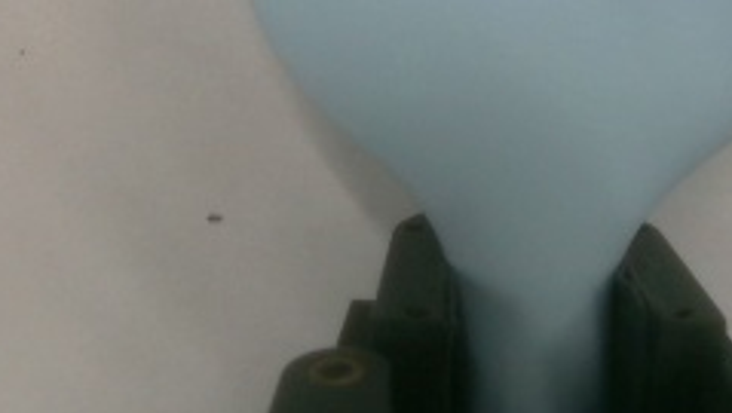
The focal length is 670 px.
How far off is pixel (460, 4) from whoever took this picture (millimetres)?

Somewhere near 76 millimetres.

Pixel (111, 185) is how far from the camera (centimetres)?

Maybe 12.1 centimetres.

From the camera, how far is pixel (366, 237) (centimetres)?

11.6 centimetres from the camera.

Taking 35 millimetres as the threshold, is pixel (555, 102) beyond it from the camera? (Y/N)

Y

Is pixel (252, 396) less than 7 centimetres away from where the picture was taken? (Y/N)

N

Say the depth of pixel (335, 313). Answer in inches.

4.7 inches from the camera.

